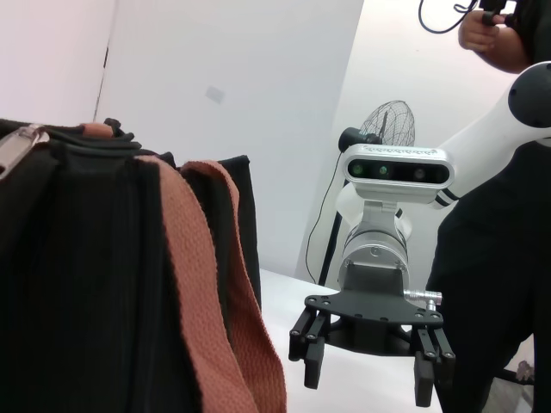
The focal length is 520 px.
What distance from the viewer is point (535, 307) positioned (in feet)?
3.42

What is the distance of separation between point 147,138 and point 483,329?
2.506 ft

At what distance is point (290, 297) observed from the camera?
2.723ft

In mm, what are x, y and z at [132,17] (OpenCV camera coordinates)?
(-231, -322, 888)

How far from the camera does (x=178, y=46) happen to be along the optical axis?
88.2cm

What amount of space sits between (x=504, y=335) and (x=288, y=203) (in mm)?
559

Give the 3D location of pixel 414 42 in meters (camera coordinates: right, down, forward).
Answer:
(0.667, -0.769, 2.438)

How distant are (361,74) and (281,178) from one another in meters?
1.75

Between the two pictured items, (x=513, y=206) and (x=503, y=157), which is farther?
(x=513, y=206)

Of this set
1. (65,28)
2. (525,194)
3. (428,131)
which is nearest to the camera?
(65,28)

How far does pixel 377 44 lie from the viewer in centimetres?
245.7

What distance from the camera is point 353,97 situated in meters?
2.52

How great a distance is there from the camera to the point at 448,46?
242.5 cm

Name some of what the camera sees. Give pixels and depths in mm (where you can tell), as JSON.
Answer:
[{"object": "standing fan", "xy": [387, 125], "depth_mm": 2515}, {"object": "person", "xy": [499, 35]}]

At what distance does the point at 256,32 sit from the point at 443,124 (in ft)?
6.06

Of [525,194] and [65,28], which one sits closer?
[65,28]

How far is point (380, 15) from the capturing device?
2.44 metres

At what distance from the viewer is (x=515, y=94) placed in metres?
0.54
